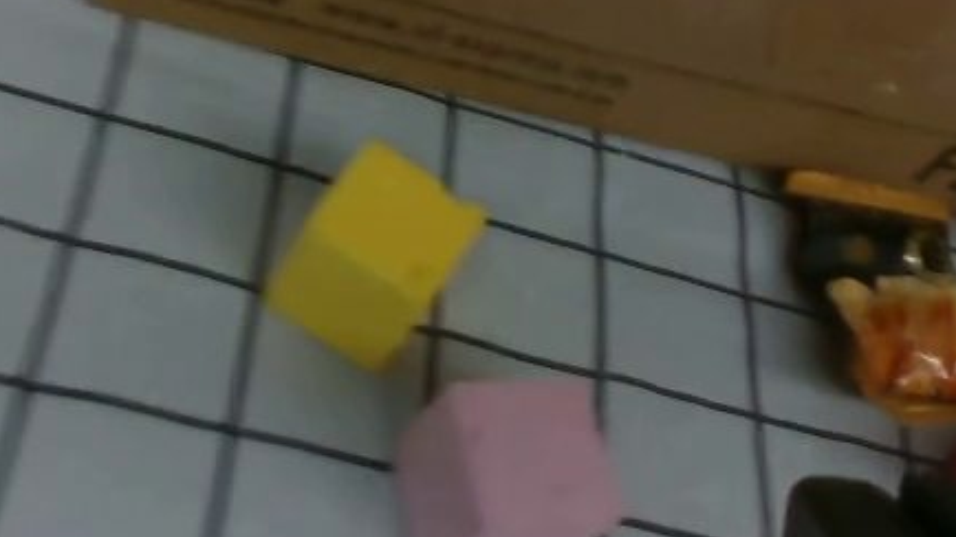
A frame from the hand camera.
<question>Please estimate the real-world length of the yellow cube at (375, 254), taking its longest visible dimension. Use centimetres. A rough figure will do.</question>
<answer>I make the yellow cube at (375, 254) about 5 centimetres.</answer>
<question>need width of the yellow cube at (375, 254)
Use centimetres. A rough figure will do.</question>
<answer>Just about 4 centimetres.</answer>
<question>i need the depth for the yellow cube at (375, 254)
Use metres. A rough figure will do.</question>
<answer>About 0.31 metres from the camera.</answer>
